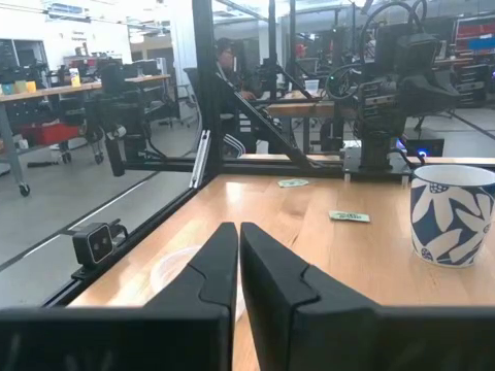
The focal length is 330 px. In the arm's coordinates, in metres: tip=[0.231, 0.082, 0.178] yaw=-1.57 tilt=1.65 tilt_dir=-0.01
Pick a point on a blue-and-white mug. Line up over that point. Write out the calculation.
Blue-and-white mug: pixel (455, 190)
Going straight down, the gripper lands: below the picture
Error right in the picture ≈ 0.251 m
Error up in the picture ≈ 0.242 m
Picture right, in the arm's axes = (cos(yaw), sin(yaw)) = (cos(-1.57), sin(-1.57)) = (0.001, -1.000)
Picture up, in the arm's axes = (-sin(yaw), cos(yaw)) = (1.000, 0.001)
Move = error right × picture right + error up × picture up = 0.251 × (0.001, -1.000) + 0.242 × (1.000, 0.001) = (0.242, -0.251) m
New position = tip + move = (0.231, 0.082) + (0.242, -0.251) = (0.473, -0.169) m
Length of the move = √(0.242² + (-0.251)²) = 0.349 m
Lined up before moving (within 0.02 m)? 0.349 ≥ 0.02, so no
